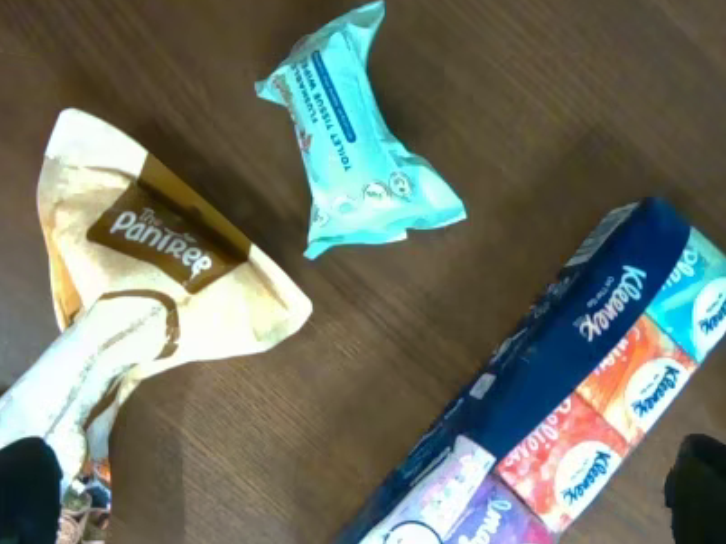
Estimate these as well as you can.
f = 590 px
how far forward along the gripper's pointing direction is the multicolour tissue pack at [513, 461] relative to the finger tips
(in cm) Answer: About 13.0 centimeters.
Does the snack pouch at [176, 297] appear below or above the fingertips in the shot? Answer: Above.
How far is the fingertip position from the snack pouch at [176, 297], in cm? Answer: About 20.1 centimeters.
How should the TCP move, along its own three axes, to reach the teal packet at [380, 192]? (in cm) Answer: Left 0.3 centimeters, down 2.2 centimeters, forward 19.9 centimeters.
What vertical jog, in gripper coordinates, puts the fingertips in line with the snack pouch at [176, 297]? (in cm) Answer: Down 6.1 centimeters.
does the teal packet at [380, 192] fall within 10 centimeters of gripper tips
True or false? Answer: False.
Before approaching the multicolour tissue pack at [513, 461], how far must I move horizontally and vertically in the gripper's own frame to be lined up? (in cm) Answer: Right 5.8 centimeters, down 12.7 centimeters.
